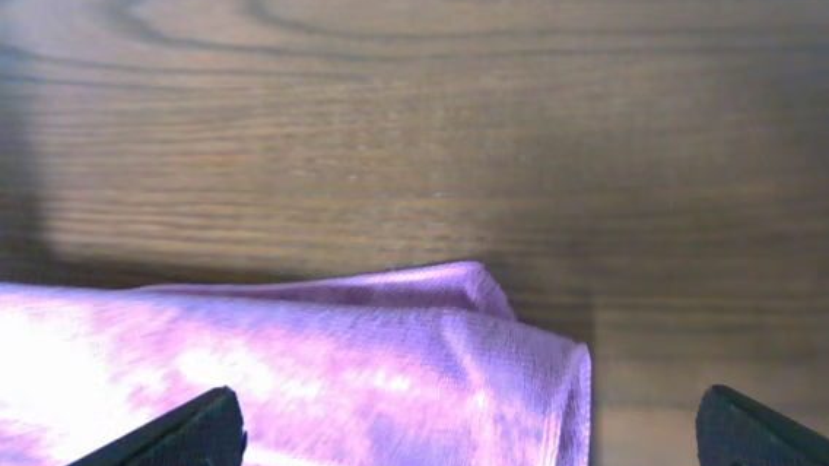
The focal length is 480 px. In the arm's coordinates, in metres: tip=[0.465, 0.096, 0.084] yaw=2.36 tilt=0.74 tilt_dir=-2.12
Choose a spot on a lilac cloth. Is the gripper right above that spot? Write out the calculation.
Lilac cloth: at (416, 398)
Where the gripper would land: (503, 414)
Gap right in the image ≈ -0.032 m
Gap up in the image ≈ 0.005 m
Image right, in the arm's axes = (cos(yaw), sin(yaw)) = (cos(2.36), sin(2.36)) = (-0.710, 0.704)
Image up, in the arm's axes = (-sin(yaw), cos(yaw)) = (-0.704, -0.710)
Move = gap right × image right + gap up × image up = -0.032 × (-0.710, 0.704) + 0.005 × (-0.704, -0.710) = (0.019, -0.026) m
Target = tip + move = (0.465, 0.096) + (0.019, -0.026) = (0.484, 0.070) m
Distance to move = √(0.019² + (-0.026)²) = 0.032 m
Lined up (within 0.02 m)? 0.032 ≥ 0.02, so no
